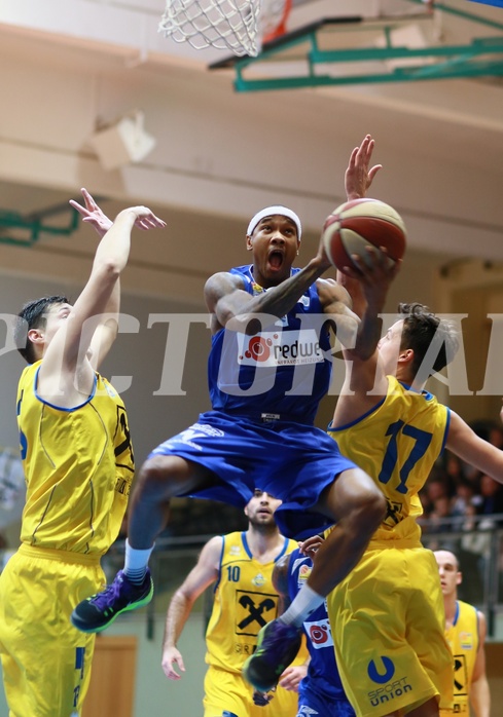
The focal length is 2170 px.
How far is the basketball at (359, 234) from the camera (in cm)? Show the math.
Opposite edges: (322, 236), (406, 236)
Physical span ≈ 34.5 cm
Span in pixels = 406 - 322 = 84 px
Depth = focal length · physical span / span in pixels = 2170 · 34.5 / 84 = 891.2 cm
